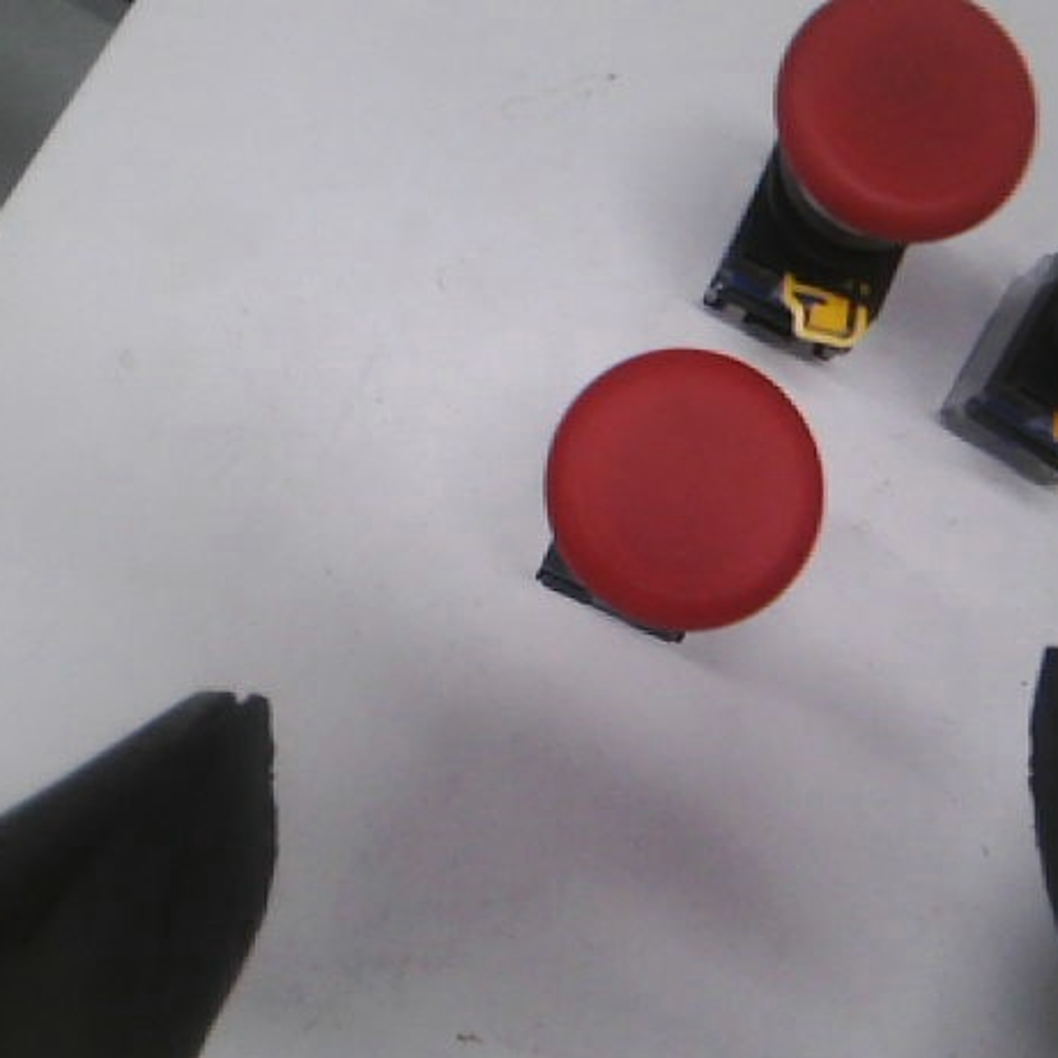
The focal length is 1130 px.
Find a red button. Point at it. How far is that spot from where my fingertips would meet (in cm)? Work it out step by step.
Where the fingertips would meet: at (646, 827), depth ≈ 11.6 cm
Red button: at (681, 465), depth ≈ 15.2 cm
Forward = object depth - fingertip depth = 15.2 - 11.6 = 3.6 cm
Right of the fingertips ≈ 0.5 cm
Down from the fingertips ≈ -3.8 cm
Distance = √(forward² + right² + down²) = √(3.6² + 0.5² + (-3.8)²) = 5.3 cm
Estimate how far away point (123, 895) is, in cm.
8.6
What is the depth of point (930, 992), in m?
0.222
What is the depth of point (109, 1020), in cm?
8.4
